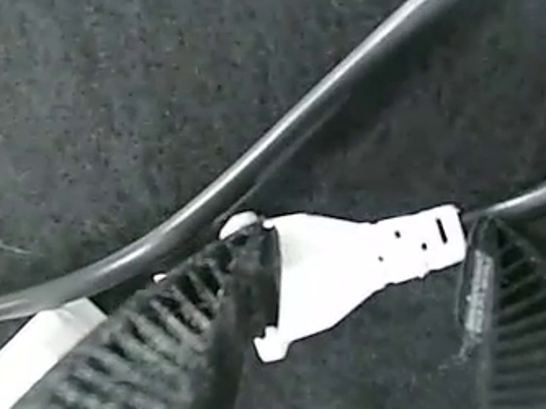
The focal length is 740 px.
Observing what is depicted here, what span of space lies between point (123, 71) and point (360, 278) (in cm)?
5.1

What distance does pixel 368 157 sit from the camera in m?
0.115

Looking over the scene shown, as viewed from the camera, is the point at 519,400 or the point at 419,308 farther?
the point at 419,308

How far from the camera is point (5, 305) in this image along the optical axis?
0.479 feet

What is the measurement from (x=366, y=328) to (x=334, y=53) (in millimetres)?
48

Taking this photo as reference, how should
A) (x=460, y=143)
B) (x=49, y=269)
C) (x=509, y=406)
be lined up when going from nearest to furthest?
(x=509, y=406), (x=460, y=143), (x=49, y=269)

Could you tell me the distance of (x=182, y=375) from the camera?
97 mm

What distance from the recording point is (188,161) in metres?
0.124

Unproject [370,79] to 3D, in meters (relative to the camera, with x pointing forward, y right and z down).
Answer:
(0.109, 0.015, -0.019)

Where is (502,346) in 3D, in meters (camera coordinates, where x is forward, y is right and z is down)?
(0.097, 0.030, 0.018)

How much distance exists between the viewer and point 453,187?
11.3cm

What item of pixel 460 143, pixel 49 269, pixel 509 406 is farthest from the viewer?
pixel 49 269

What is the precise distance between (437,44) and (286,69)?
2.3 cm

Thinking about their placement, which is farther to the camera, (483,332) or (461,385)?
(461,385)

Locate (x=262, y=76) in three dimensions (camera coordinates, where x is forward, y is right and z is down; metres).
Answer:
(0.114, -0.002, -0.020)

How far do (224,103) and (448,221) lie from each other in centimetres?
4.0

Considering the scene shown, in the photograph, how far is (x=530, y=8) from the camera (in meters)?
0.099

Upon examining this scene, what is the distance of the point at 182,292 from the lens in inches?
4.38

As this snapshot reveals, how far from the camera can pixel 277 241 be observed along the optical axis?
123mm

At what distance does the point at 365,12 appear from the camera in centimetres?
10.5

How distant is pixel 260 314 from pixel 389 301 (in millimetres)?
22

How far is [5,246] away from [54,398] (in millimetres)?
55

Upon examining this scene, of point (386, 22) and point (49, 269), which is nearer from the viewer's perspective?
point (386, 22)
